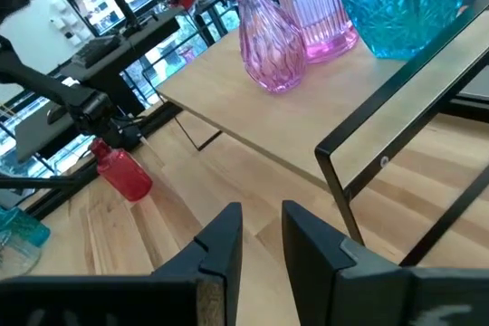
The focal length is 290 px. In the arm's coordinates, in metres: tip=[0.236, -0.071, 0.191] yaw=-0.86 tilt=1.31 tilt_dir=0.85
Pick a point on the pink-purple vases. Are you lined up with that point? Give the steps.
Pink-purple vases: pixel (287, 36)
Where the gripper would land if lowered straight down: below the picture
Offset right in the picture: about 0.039 m
Offset up in the picture: about 0.194 m
Picture right, in the arm's axes = (cos(yaw), sin(yaw)) = (cos(-0.86), sin(-0.86)) = (0.652, -0.758)
Picture up, in the arm's axes = (-sin(yaw), cos(yaw)) = (0.758, 0.652)
Move = offset right * picture right + offset up * picture up = 0.039 * (0.652, -0.758) + 0.194 * (0.758, 0.652) = (0.172, 0.097) m
New position = tip + move = (0.236, -0.071) + (0.172, 0.097) = (0.408, 0.026) m
Distance to move = sqrt(0.172^2 + 0.097^2) = 0.197 m
Lined up (within 0.02 m)? 0.197 >= 0.02, so no
